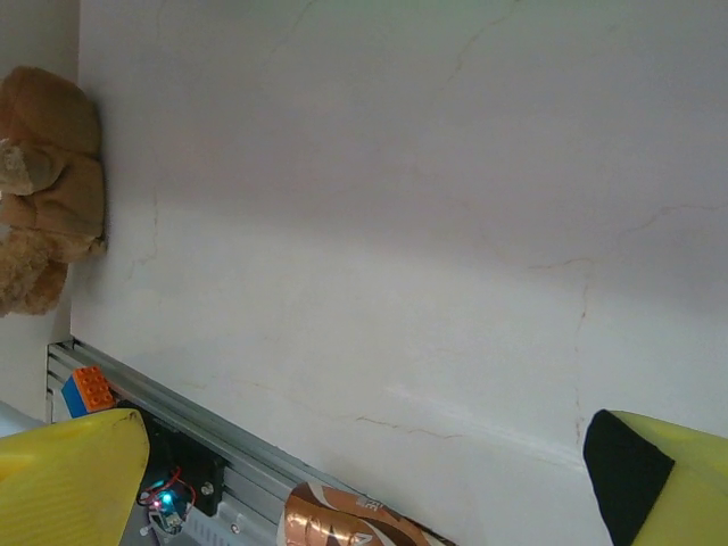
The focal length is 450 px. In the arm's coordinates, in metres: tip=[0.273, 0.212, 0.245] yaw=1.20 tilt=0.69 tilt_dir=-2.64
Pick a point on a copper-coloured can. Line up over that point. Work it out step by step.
Copper-coloured can: pixel (341, 523)
Spot straight below the gripper: (556, 312)
Offset right in the picture ≈ -0.142 m
Offset up in the picture ≈ -0.170 m
Picture right, in the arm's axes = (cos(yaw), sin(yaw)) = (cos(1.20), sin(1.20)) = (0.362, 0.932)
Picture up, in the arm's axes = (-sin(yaw), cos(yaw)) = (-0.932, 0.362)
Move = offset right · picture right + offset up · picture up = -0.142 · (0.362, 0.932) + (-0.170) · (-0.932, 0.362) = (0.107, -0.194) m
New position = tip + move = (0.273, 0.212) + (0.107, -0.194) = (0.380, 0.018) m
Length of the move = √(0.107² + (-0.194)²) = 0.222 m
Already lined up (within 0.02 m)? 0.222 ≥ 0.02, so no
